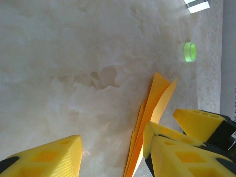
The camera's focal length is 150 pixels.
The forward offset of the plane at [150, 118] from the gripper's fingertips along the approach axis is 11.5 centimetres.
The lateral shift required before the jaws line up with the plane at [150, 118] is 5.2 centimetres right.
